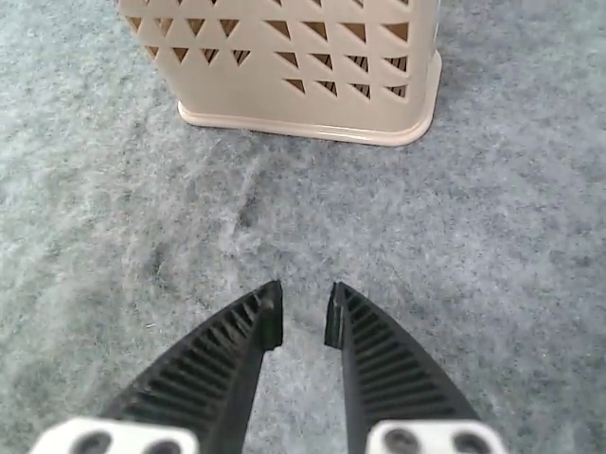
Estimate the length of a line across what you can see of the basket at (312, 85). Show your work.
Physical size ≈ 14.4 cm
Edges: (161, 72), (439, 72)
Size in the image = 439 - 161 = 278 px
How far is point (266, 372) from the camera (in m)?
0.171
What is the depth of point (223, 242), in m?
0.202
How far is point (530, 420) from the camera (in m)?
0.149
